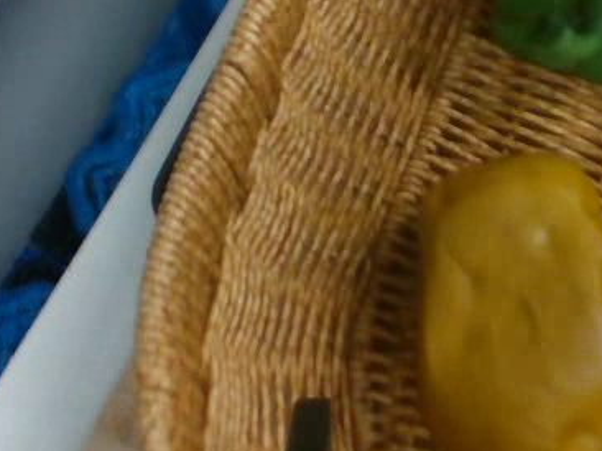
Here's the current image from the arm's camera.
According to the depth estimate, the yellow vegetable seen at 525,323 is 24 cm from the camera.
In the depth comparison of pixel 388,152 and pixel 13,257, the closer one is pixel 388,152.
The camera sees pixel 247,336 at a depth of 27 cm.
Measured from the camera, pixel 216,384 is 26 cm away.
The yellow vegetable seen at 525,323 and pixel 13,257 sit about 43 cm from each other.
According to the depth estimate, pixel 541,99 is 31 cm from the camera.
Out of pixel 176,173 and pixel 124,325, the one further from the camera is pixel 124,325.
